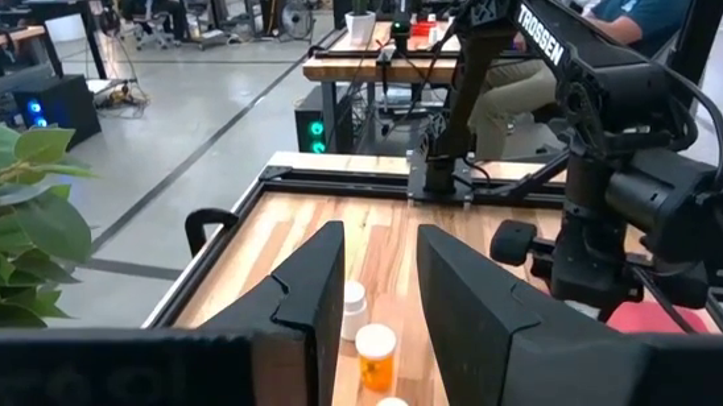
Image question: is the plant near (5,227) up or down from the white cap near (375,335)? up
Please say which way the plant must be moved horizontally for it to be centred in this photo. right
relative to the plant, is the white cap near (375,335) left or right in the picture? right
